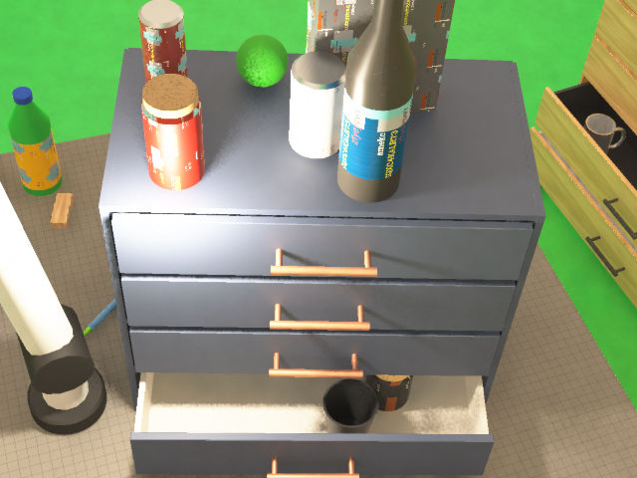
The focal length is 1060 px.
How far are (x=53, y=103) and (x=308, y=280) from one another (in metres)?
1.741

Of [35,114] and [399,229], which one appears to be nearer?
[399,229]

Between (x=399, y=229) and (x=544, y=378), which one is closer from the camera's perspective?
(x=399, y=229)

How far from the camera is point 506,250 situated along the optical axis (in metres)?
1.290

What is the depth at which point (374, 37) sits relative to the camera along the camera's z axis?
3.601 feet

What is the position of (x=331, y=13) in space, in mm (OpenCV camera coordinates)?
(15, -258, 1212)

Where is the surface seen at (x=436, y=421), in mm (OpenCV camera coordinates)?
(177, 275, 1589)

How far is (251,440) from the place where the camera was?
56.95 inches

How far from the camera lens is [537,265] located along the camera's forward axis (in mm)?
1807

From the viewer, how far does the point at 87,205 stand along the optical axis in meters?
1.848

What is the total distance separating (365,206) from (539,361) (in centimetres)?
56.9

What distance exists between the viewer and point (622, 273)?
2.520 m

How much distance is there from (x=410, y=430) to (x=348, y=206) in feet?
1.537

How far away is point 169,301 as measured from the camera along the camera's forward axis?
136.3cm

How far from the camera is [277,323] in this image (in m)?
1.350

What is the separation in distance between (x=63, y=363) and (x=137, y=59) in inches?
16.55

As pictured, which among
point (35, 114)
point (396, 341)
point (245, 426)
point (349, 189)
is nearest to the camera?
point (349, 189)

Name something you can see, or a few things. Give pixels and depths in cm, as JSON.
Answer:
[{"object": "ball", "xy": [262, 60], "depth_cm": 133.0}, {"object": "bottle", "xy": [34, 144], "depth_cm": 176.2}, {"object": "can", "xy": [317, 104], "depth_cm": 122.7}, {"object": "block", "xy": [62, 210], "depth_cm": 181.7}]
